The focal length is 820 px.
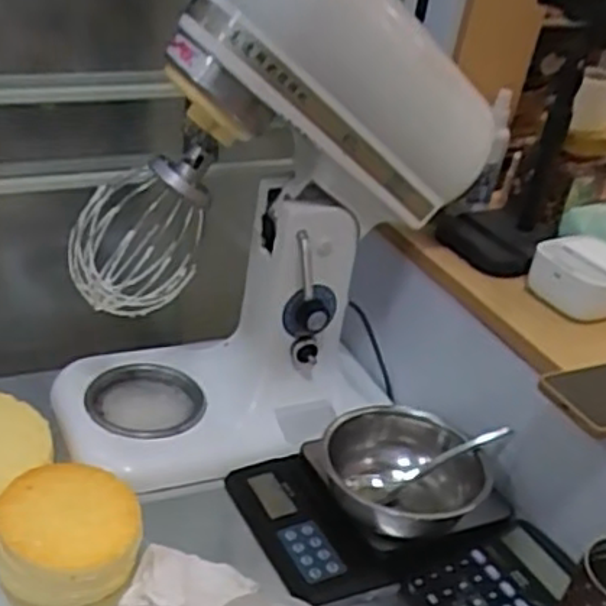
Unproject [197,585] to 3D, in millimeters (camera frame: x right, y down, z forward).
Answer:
(-94, 251, 690)

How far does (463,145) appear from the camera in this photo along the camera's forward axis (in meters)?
0.831

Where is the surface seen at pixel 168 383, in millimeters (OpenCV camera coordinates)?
(-161, 98, 955)

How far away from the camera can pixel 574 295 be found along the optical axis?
0.823 metres

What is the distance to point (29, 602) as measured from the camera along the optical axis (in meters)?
0.667

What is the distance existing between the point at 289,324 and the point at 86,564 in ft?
1.142

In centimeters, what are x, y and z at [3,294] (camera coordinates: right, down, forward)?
(-46.6, -1.0, 125.0)

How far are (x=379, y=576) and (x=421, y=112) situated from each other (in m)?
0.420

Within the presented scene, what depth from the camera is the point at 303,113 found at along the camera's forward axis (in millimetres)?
746

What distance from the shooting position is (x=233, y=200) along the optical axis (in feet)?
3.536

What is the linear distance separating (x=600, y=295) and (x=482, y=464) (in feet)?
0.639

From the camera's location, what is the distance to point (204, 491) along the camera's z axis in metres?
0.843

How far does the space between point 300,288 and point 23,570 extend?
1.276 feet

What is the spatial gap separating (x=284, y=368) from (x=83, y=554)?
33.5 cm

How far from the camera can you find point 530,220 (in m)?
0.960

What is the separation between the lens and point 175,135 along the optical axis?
965mm

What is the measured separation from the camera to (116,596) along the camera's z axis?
26.54 inches
